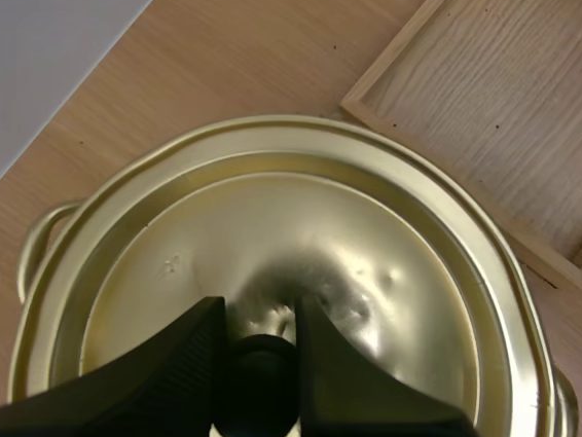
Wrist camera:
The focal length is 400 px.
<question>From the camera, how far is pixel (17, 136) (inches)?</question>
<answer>about 10 inches</answer>
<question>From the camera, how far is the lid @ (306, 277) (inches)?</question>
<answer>about 5 inches</answer>
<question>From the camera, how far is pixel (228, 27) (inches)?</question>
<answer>about 10 inches</answer>
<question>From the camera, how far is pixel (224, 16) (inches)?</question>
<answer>about 10 inches</answer>
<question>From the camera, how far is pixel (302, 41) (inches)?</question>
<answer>about 10 inches</answer>
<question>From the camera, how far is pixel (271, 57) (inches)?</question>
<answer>about 10 inches</answer>
